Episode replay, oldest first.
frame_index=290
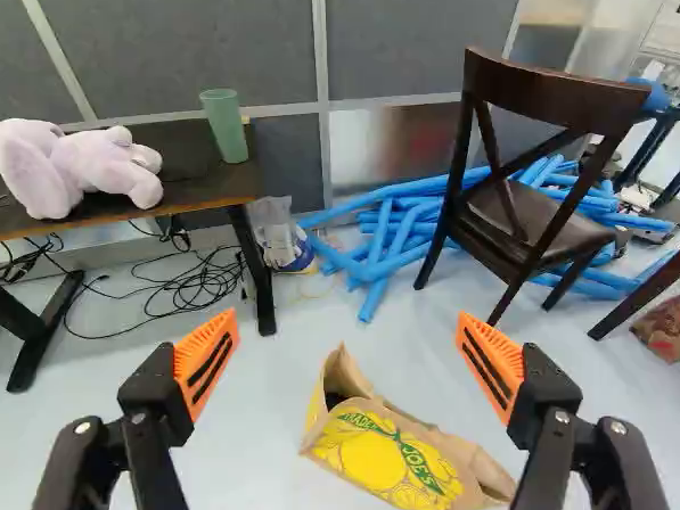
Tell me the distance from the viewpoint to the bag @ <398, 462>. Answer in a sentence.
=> Along the camera's viewing axis, the bag @ <398, 462> is 667 millimeters out.
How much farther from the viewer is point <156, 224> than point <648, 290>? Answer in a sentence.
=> The distance from the camera to point <156, 224> minus the distance to point <648, 290> comes out to 484 millimeters.
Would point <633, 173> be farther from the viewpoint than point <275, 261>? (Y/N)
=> Y
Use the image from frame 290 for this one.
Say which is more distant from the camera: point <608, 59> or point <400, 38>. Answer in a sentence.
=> Between point <608, 59> and point <400, 38>, the more distant from the lens is point <608, 59>.
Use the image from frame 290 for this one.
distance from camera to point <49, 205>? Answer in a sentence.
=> In camera coordinates, point <49, 205> has a depth of 554 millimeters.
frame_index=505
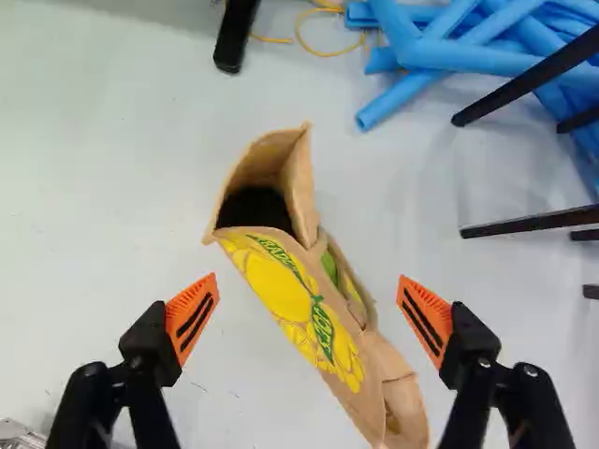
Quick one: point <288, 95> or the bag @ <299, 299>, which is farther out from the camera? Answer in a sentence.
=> Of the bag @ <299, 299> and point <288, 95>, the one with the larger depth is point <288, 95>.
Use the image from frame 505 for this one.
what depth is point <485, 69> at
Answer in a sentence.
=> By my estimate, point <485, 69> is 548 millimeters from the camera.
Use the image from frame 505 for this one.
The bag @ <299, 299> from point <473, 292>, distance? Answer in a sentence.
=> The bag @ <299, 299> and point <473, 292> sit about 570 millimeters from each other.
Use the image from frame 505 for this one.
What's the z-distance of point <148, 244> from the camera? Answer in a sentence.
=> Point <148, 244> is at a depth of 542 millimeters.
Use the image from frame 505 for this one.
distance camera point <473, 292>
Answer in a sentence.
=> Measured from the camera, point <473, 292> is 665 millimeters away.
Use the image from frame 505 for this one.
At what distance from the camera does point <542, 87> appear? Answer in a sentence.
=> From where the picture was taken, point <542, 87> is about 719 millimeters away.
